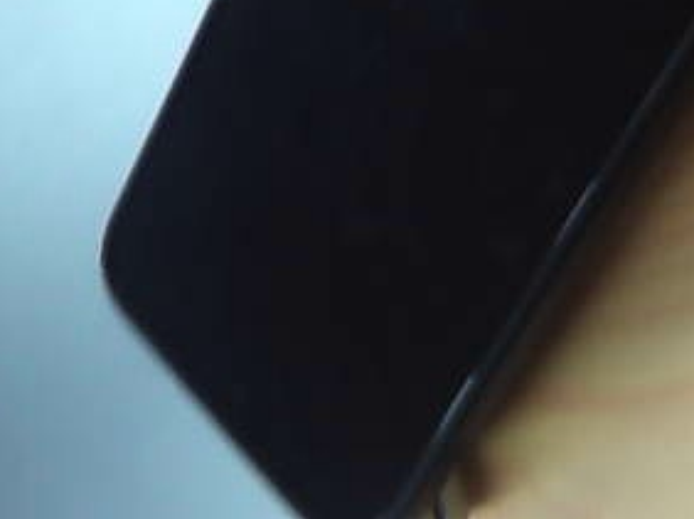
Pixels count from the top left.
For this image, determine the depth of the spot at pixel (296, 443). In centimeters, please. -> About 18.3 cm from the camera.
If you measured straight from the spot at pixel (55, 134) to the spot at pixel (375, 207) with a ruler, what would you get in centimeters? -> It comes to 10.6 cm.
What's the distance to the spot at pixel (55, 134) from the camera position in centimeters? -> 25.0 cm from the camera.
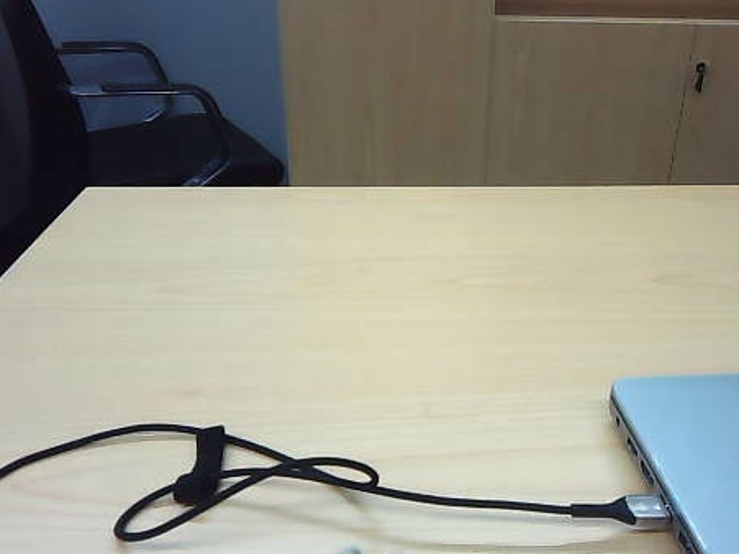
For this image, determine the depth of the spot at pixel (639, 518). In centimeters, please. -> About 30.3 cm from the camera.
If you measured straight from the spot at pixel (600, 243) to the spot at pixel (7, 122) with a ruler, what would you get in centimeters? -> It comes to 197.7 cm.
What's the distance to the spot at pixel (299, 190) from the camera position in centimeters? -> 72.0 cm from the camera.
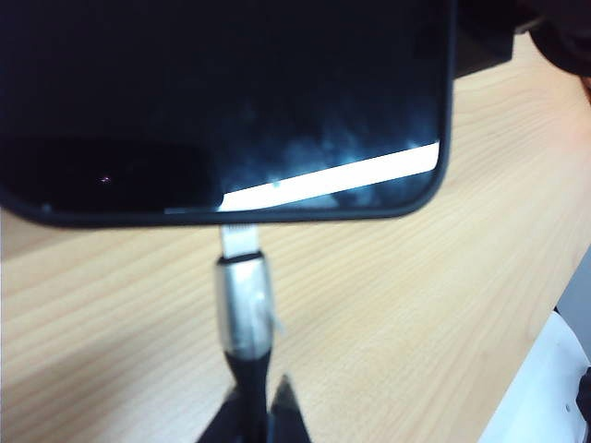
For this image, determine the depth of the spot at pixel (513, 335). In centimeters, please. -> About 29.9 cm from the camera.
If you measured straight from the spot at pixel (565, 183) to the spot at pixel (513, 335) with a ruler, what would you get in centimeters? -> It comes to 26.4 cm.
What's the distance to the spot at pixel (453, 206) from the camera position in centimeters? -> 30.2 cm from the camera.
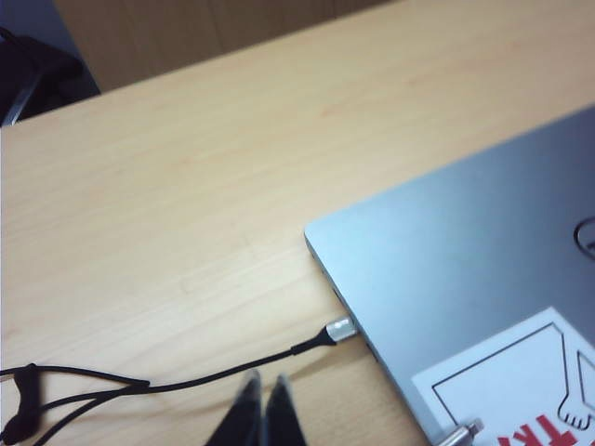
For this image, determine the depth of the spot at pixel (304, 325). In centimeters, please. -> About 27.5 cm from the camera.
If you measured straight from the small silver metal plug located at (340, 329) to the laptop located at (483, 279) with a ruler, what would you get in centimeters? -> It comes to 9.1 cm.
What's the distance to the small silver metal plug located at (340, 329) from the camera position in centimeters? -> 25.4 cm from the camera.
